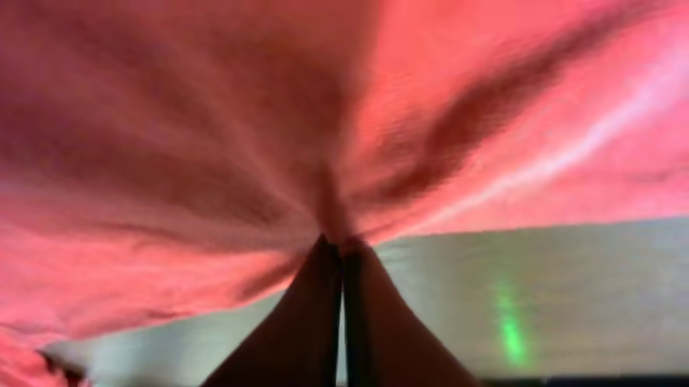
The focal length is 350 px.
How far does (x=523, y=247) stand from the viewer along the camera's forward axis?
98mm

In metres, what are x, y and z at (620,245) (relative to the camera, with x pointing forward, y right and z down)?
(0.093, 0.075, 0.014)

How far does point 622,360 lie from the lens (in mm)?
169

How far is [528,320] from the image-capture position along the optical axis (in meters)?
0.137

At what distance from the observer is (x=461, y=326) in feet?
0.477

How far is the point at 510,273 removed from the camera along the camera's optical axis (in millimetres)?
109

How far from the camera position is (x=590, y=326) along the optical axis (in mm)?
137

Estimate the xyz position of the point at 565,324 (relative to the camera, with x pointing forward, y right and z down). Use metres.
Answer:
(0.137, 0.089, 0.052)

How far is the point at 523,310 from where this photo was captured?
5.08 inches

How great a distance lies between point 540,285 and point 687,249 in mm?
37

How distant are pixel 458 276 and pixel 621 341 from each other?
0.317 feet

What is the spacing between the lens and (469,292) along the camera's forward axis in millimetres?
121

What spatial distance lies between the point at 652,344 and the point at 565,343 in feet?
0.115

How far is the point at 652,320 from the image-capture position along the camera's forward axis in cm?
13.0

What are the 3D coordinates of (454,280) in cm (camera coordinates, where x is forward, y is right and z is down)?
(11.5, 3.7, 2.9)

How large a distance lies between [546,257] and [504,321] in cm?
5.1
